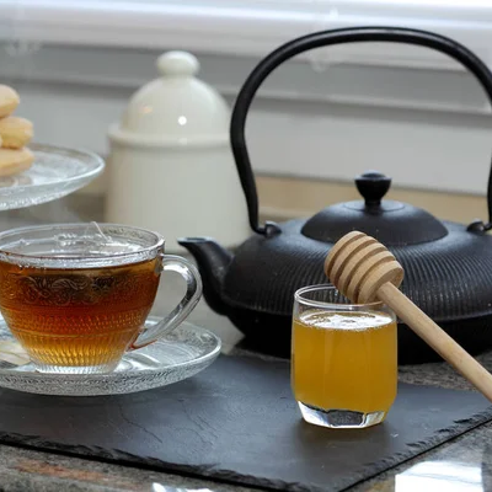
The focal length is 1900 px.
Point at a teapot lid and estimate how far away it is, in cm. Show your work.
Pixel: (375, 217)
Edges: (309, 219), (443, 224)
Apparent size = sqrt((443 - 309)**2 + (224 - 219)**2) = 134 px
True size ~ 7.9 cm
Distance from the camera = focal length * true size / apparent size = 1900 * 7.9 / 134 = 112.0 cm
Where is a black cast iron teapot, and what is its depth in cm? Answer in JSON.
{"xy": [410, 231], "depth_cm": 110.2}
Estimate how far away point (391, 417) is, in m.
0.980
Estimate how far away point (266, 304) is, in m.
1.088
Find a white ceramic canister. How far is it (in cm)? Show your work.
Pixel: (175, 160)
Edges: (162, 54), (180, 251)
Apparent size = sqrt((180 - 162)**2 + (251 - 54)**2) = 198 px
True size ~ 14.2 cm
Distance from the camera = focal length * true size / apparent size = 1900 * 14.2 / 198 = 136.3 cm
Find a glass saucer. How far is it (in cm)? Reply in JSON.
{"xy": [127, 376], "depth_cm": 99.4}
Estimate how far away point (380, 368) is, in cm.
94.7
